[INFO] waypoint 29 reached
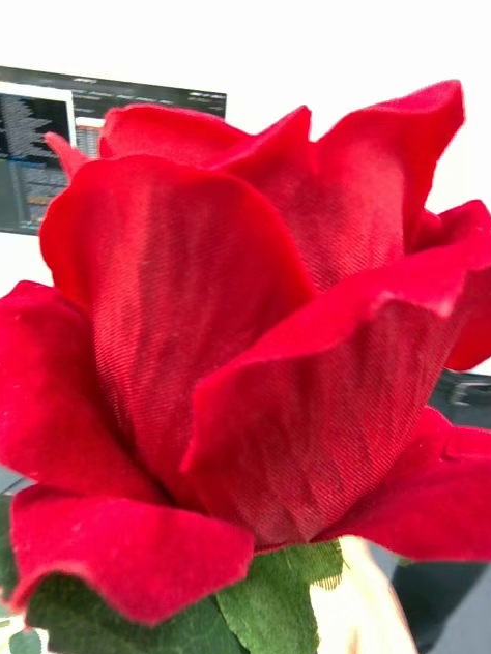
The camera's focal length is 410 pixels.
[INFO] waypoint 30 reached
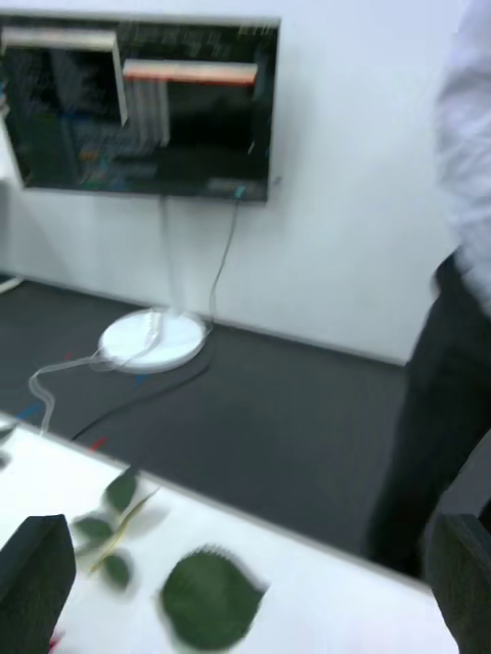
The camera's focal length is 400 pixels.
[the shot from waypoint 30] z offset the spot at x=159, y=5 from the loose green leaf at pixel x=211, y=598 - 109 cm.
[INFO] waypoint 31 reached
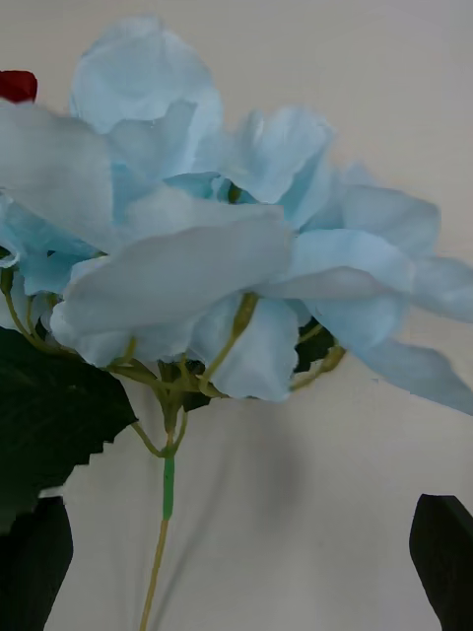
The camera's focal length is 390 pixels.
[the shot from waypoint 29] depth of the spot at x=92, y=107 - 146 cm.
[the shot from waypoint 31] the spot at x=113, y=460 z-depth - 18 cm.
